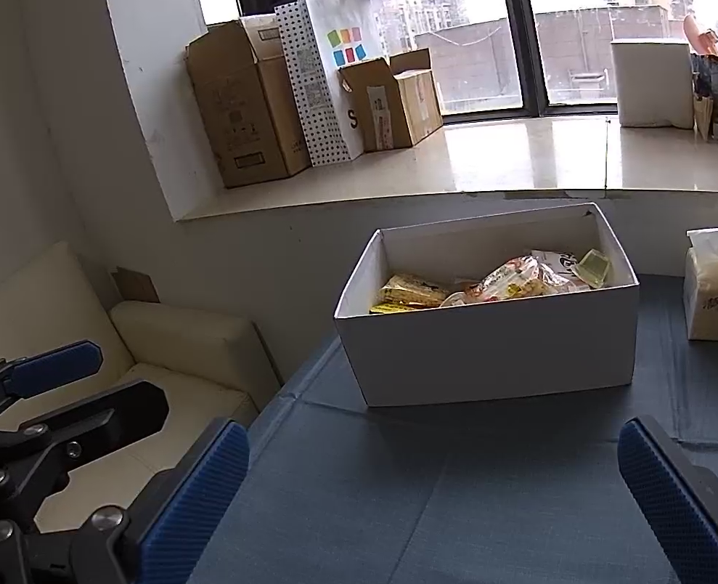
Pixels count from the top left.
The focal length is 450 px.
Question: Depth reading at the spot at [613, 548]?
A: 2.3 inches
B: 1.1 inches
C: 10.2 inches
D: 4.9 inches
Answer: C

Question: Depth reading at the spot at [367, 66]?
A: 35.2 inches
B: 12.9 inches
C: 21.4 inches
D: 58.1 inches
Answer: A

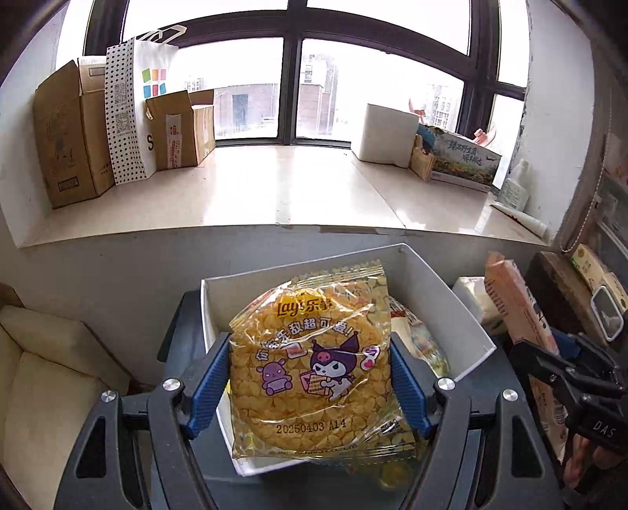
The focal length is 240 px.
Question: Depth reading at the spot at [151, 214]?
A: 13.7 inches
B: 8.0 inches
C: 4.7 inches
Answer: A

Question: Depth reading at the spot at [204, 369]?
A: 6.6 inches
B: 12.8 inches
C: 24.9 inches
D: 3.4 inches
Answer: D

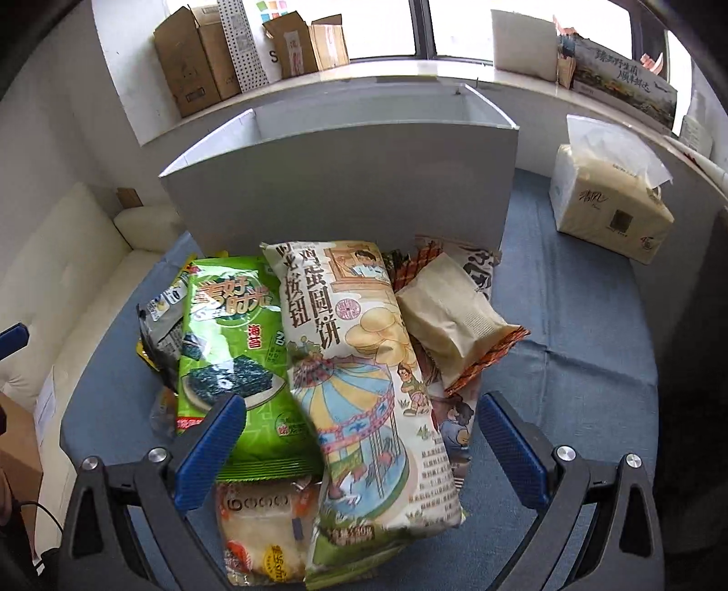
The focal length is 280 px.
Question: Depth reading at the spot at [225, 353]?
A: 5.5 inches
B: 1.3 inches
C: 2.1 inches
D: 3.4 inches
Answer: A

Question: Depth reading at the spot at [306, 313]?
A: 1.5 inches
B: 5.1 inches
C: 0.8 inches
D: 2.8 inches
Answer: B

